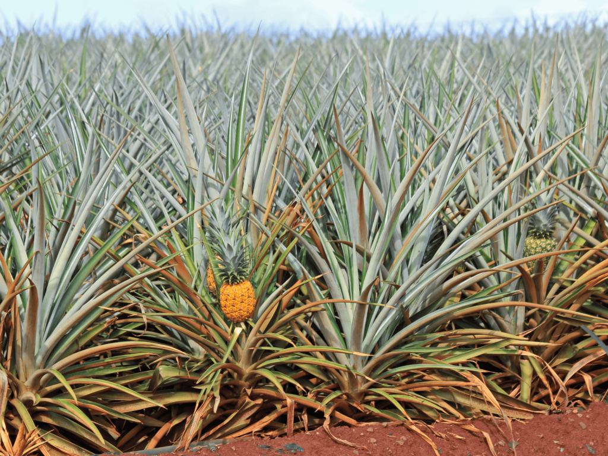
Prompt: The ripe yellow pineapple near [231, 267] width?
Response: About 11 cm.

Prompt: The unripe green pineapple near [540, 234] width?
Response: About 9 cm.

Prompt: How far does the pineapple crown near [228, 244] sit from the unripe green pineapple near [540, 234]?
Response: About 94 cm.

Prompt: Decide: the pineapple crown near [228, 244] or the ripe yellow pineapple near [231, 267], larger in actual size.
Response: The ripe yellow pineapple.

